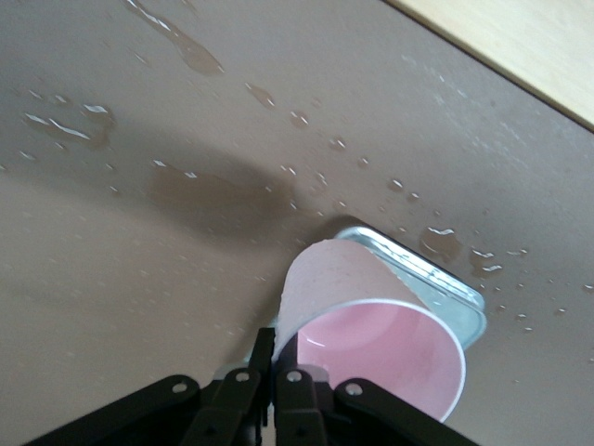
Q: Point to the cup, then give the depth in inches.
A: (371, 344), 7.8 inches
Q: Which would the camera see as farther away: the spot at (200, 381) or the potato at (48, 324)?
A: no potato visible
